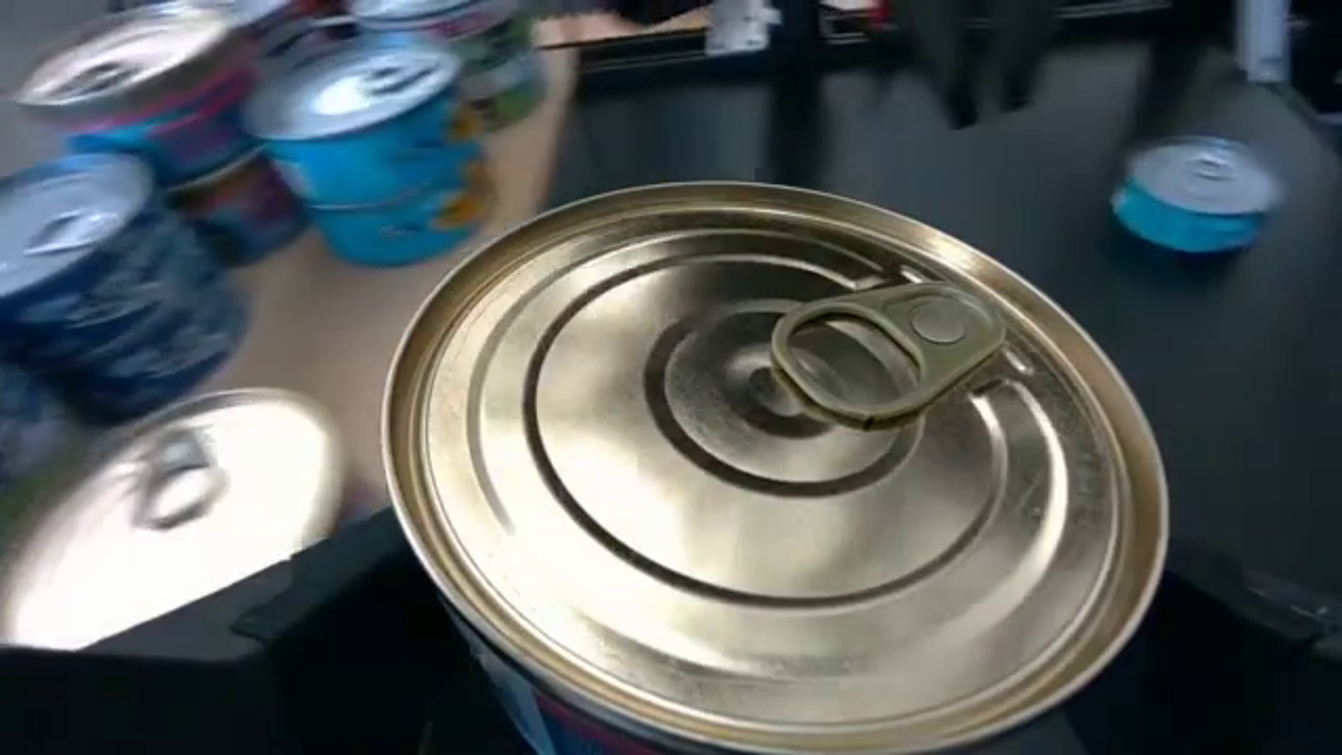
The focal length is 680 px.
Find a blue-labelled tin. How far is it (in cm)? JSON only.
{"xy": [1200, 191], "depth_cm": 42.7}
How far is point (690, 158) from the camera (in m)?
0.586
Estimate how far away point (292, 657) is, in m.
0.061
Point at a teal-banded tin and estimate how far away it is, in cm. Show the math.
Position in the image: (399, 231)
Edges: (329, 247), (491, 195)
Size in the image = √((491 − 329)² + (247 − 195)²) = 170 px
True size ≈ 7.5 cm
Distance = focal length × true size / size in the image = 680 × 7.5 / 170 = 30.0 cm
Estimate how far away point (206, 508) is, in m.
0.178
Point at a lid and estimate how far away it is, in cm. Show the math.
Position in the image: (776, 475)
Edges: (388, 468), (1160, 468)
Size in the image = 1160 − 388 = 772 px
True size ≈ 9.1 cm
Distance = focal length × true size / size in the image = 680 × 9.1 / 772 = 8.0 cm
